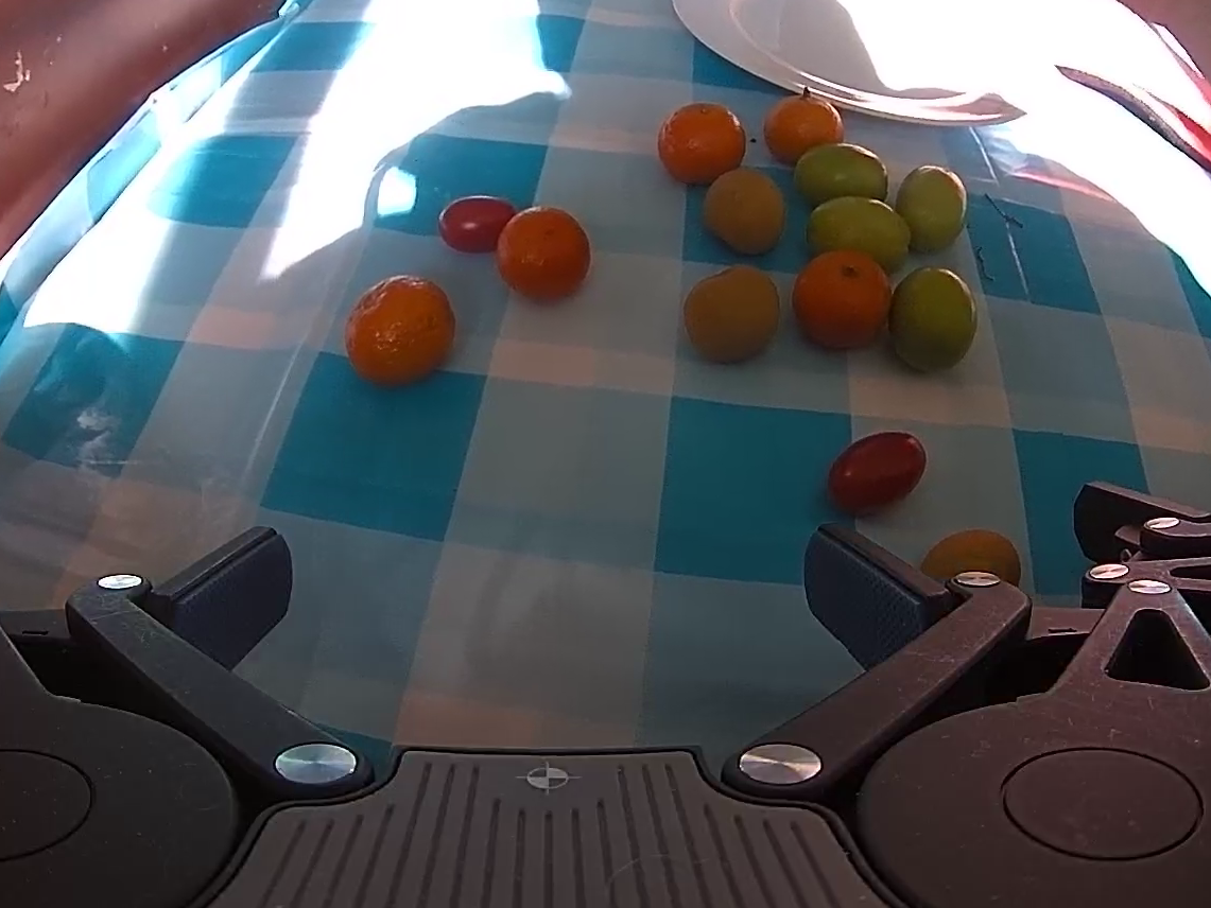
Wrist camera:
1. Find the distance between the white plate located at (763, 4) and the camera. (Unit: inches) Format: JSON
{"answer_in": 15.1}
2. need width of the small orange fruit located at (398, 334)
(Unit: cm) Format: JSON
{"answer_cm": 3.4}
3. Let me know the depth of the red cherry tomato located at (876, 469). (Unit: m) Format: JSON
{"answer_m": 0.200}
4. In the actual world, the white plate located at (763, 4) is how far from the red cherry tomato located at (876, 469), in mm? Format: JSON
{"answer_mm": 284}
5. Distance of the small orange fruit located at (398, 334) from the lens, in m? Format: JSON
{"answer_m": 0.225}
